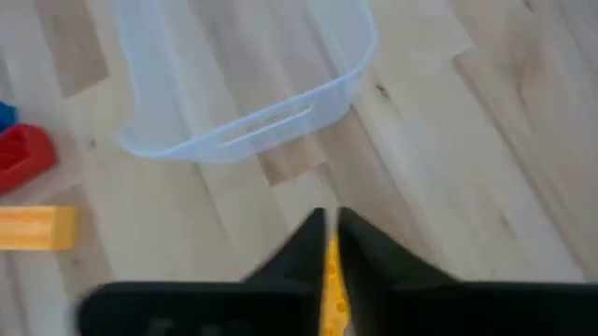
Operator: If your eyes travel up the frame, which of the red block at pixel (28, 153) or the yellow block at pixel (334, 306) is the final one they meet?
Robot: the red block
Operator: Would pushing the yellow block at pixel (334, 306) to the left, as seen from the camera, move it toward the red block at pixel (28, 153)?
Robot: yes
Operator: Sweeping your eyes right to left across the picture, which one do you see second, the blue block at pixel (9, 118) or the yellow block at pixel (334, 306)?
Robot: the blue block
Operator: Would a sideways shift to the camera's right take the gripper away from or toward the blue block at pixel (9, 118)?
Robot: away from
